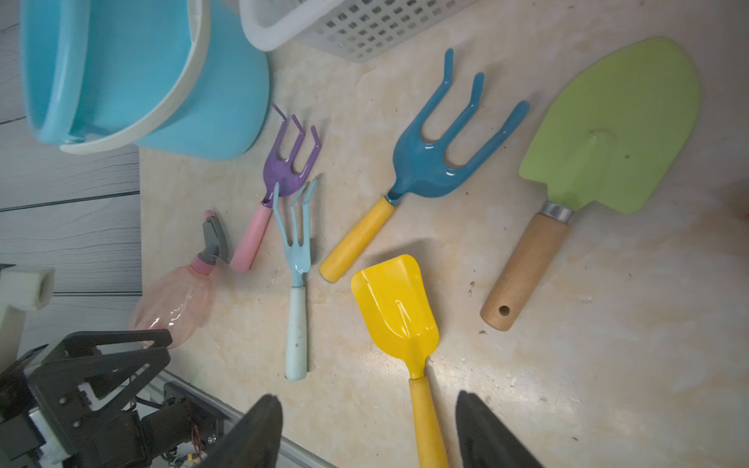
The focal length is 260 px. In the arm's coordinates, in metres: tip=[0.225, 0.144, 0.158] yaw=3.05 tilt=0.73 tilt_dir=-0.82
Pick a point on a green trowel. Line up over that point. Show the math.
Green trowel: at (608, 133)
Spot straight below the gripper: (468, 313)
Offset right in the image ≈ 0.084 m
Offset up in the image ≈ 0.117 m
Image right, in the arm's axes = (cos(yaw), sin(yaw)) = (cos(3.05), sin(3.05)) = (-0.996, 0.091)
Image up, in the arm's axes = (-sin(yaw), cos(yaw)) = (-0.091, -0.996)
Move = offset right × image right + offset up × image up = 0.084 × (-0.996, 0.091) + 0.117 × (-0.091, -0.996) = (-0.094, -0.109) m
Target = tip + move = (0.225, 0.144) + (-0.094, -0.109) = (0.131, 0.035) m
Length of the move = √((-0.094)² + (-0.109)²) = 0.144 m
Lined up before moving (within 0.02 m)? 0.144 ≥ 0.02, so no
